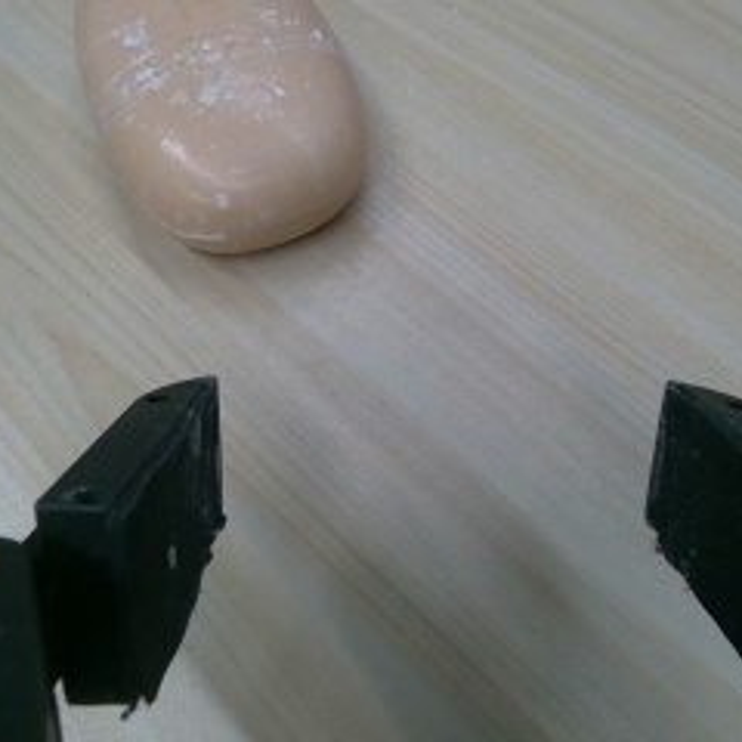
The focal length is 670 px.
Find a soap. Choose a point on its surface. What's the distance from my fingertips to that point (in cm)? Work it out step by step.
Where the fingertips would meet: at (423, 409), depth ≈ 11.2 cm
Soap: at (217, 75), depth ≈ 14.1 cm
Ahead = object depth - fingertip depth = 14.1 - 11.2 = 2.9 cm
Right of the fingertips ≈ -4.1 cm
Down from the fingertips ≈ -6.8 cm
Total distance = √(ahead² + right² + down²) = √(2.9² + (-4.1)² + (-6.8)²) = 8.5 cm
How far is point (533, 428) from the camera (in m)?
0.141
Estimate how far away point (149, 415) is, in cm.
8.4
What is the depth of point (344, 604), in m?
0.128
